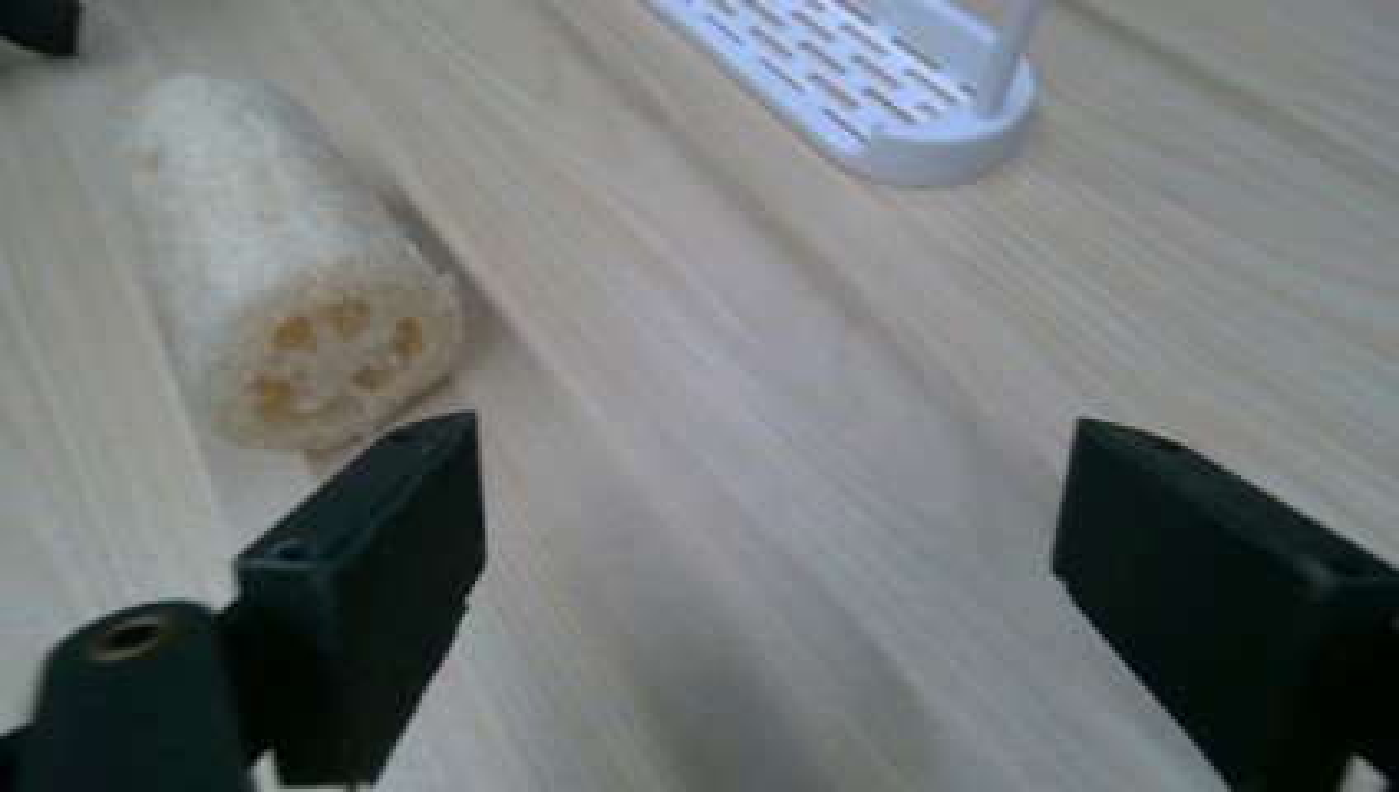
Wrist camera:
Q1. Please work out how wide the beige cylindrical loofah sponge at (x=305, y=301) is.
(A) 8.6 inches
(B) 1.9 inches
(C) 0.9 inches
(D) 4.0 inches
A1. B

Q2. longest dimension the beige cylindrical loofah sponge at (x=305, y=301)
(A) 3.3 inches
(B) 2.3 inches
A2. A

